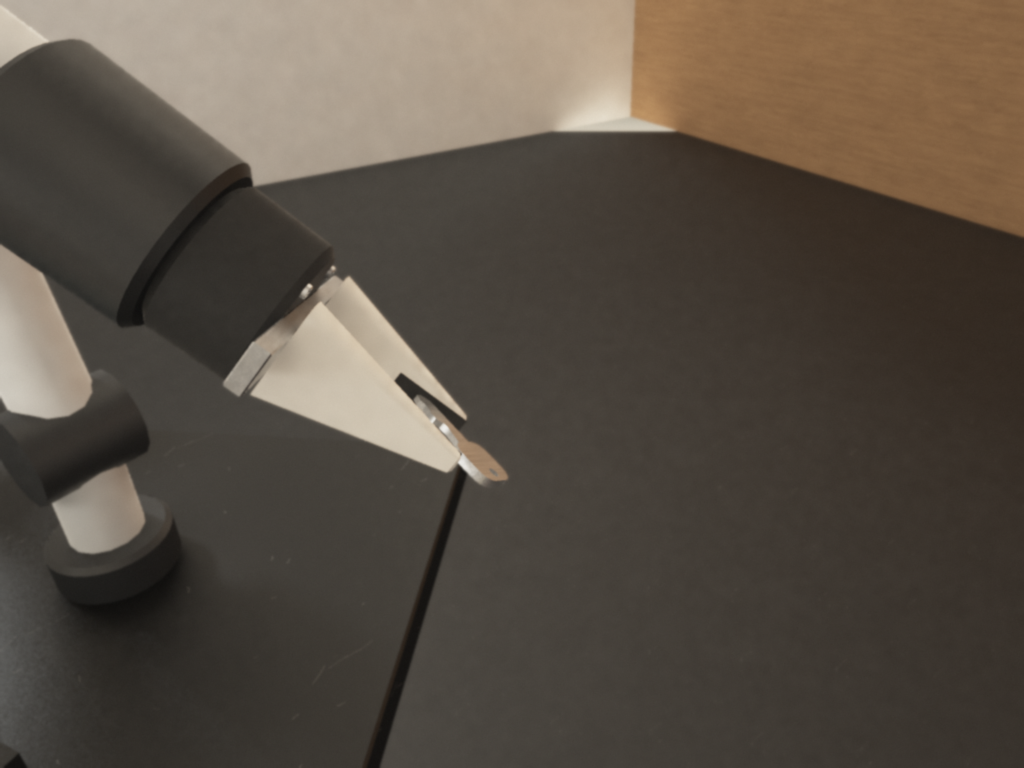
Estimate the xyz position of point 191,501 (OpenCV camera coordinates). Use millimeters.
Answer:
(-265, 97, 657)

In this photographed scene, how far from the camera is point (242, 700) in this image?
1.608 feet

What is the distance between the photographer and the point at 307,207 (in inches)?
135.55

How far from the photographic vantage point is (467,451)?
10.53 inches

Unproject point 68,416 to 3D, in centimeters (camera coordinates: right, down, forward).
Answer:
(-28.4, 2.1, 50.8)

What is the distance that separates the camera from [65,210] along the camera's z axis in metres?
0.217

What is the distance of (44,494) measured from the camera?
503 mm

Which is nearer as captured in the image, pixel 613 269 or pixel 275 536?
pixel 275 536

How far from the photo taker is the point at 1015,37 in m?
2.714

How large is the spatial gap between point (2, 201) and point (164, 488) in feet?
1.642

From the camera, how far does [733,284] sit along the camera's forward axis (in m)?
2.624

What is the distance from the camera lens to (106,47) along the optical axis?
3201mm

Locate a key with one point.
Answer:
[468,450]

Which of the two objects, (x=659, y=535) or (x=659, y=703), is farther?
(x=659, y=535)

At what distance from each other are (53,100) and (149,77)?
3613 millimetres

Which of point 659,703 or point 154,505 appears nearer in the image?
point 154,505

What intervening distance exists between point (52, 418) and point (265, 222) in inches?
13.80

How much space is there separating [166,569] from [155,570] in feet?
0.034
